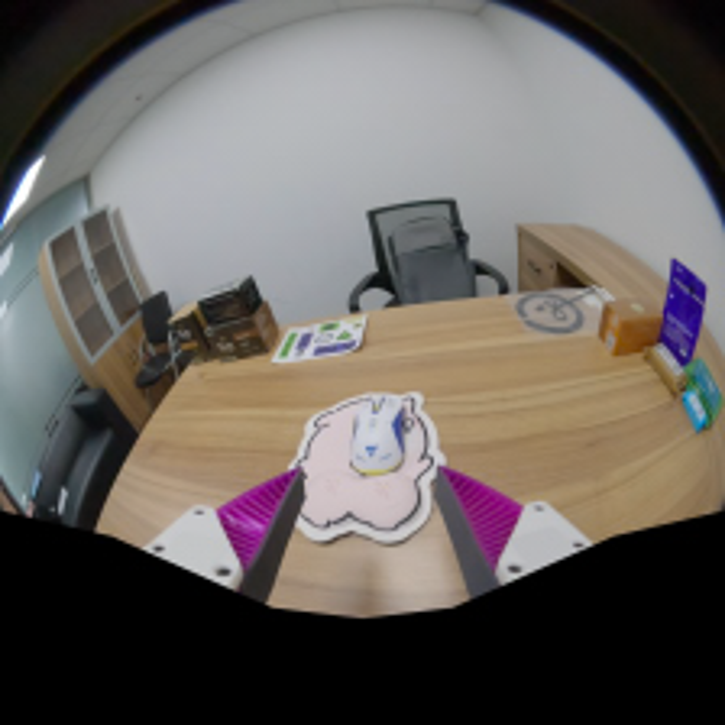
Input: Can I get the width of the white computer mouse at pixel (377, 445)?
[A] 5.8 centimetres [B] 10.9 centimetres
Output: [A]
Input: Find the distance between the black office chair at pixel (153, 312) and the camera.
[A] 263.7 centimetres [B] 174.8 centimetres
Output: [B]
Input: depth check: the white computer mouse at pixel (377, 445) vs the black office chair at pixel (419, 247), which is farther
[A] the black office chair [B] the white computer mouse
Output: [A]
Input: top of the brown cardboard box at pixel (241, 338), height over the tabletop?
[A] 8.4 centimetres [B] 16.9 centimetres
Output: [A]
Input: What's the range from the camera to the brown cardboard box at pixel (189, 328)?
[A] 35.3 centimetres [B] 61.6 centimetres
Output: [B]
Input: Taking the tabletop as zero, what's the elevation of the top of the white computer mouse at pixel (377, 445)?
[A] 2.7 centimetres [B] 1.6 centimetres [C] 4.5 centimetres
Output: [C]
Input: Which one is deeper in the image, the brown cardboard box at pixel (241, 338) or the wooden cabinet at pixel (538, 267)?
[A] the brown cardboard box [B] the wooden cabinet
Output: [B]
